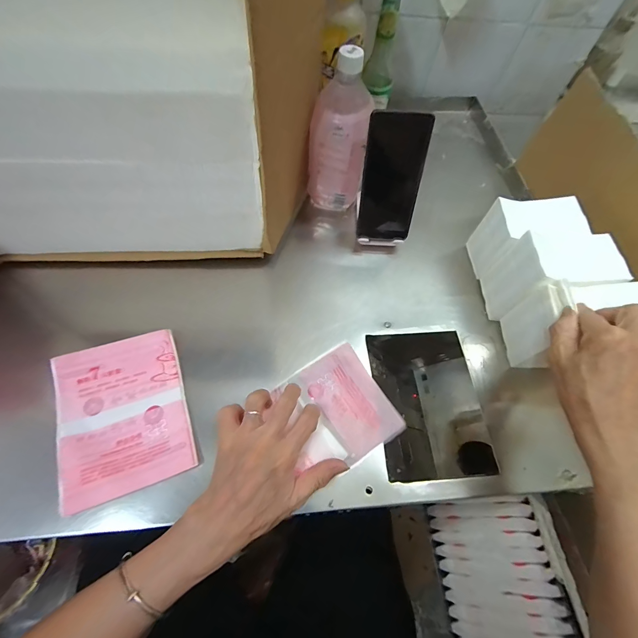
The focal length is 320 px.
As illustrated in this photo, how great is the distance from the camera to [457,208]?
0.524m

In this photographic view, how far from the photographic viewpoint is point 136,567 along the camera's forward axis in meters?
0.265

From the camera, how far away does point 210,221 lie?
408mm

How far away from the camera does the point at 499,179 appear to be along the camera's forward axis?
22.72 inches

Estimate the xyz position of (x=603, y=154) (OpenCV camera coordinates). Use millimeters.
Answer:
(354, -204, 394)

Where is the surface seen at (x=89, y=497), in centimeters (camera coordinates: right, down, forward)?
(-21.8, 16.9, 30.0)

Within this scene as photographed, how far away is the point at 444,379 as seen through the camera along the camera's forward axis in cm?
54.5

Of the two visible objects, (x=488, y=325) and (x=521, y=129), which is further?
(x=521, y=129)

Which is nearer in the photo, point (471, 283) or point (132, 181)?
point (132, 181)

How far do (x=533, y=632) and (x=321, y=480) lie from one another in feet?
0.890

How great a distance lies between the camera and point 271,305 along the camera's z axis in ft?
1.852

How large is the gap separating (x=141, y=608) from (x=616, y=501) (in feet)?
1.242

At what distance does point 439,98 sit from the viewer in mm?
660

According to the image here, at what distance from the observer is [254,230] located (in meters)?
0.421

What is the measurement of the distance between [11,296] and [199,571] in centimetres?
40.6

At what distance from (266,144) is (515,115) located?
2.183 ft

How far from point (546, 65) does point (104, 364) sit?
91.0 cm

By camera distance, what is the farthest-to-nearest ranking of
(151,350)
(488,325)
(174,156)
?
(488,325)
(151,350)
(174,156)

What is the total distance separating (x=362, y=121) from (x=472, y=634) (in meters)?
0.610

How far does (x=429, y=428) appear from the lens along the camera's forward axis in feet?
1.727

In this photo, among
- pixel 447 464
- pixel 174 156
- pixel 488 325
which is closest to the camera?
pixel 174 156

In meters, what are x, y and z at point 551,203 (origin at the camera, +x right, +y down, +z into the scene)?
(0.301, -0.149, 0.409)
